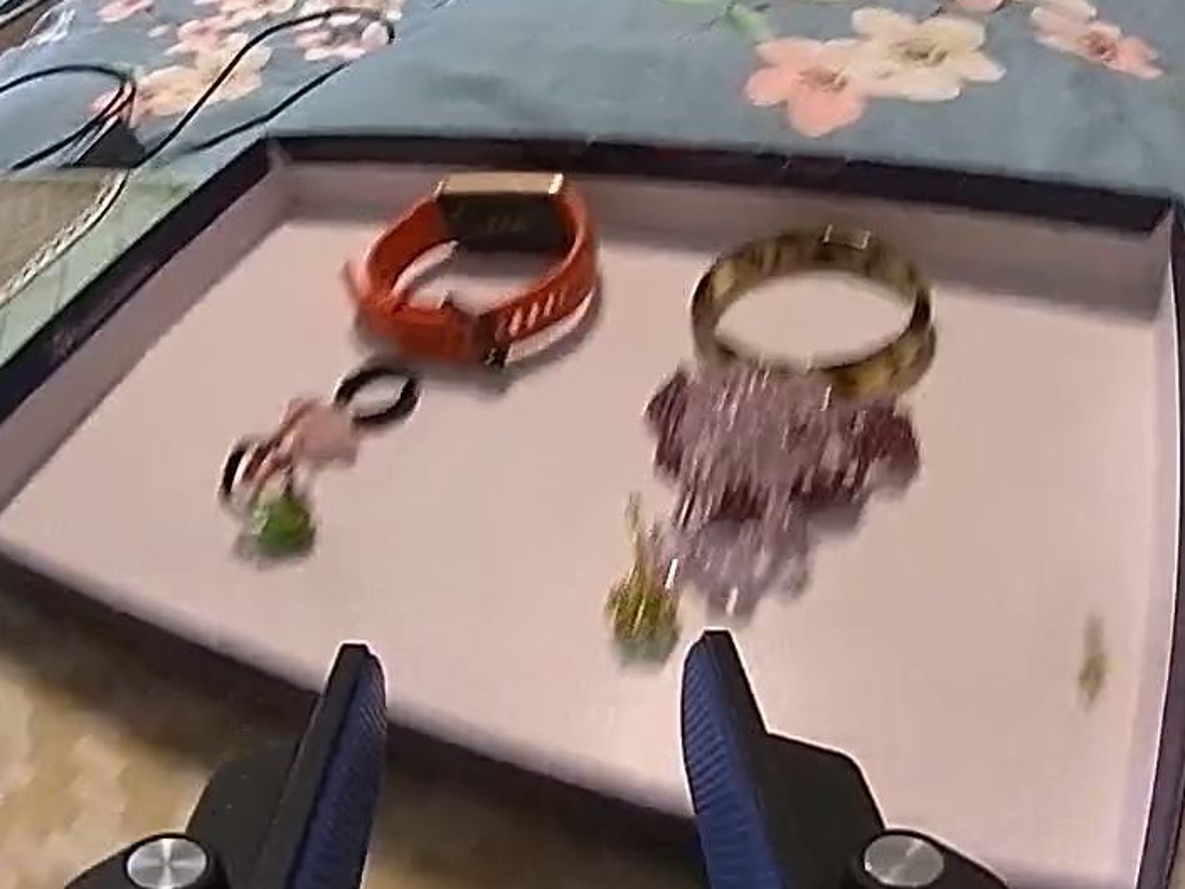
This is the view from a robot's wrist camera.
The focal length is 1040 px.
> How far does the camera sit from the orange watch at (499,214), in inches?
11.9
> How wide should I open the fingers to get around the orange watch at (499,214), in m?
0.068
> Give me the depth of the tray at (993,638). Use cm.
18.2
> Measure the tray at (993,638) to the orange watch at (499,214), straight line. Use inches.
7.3
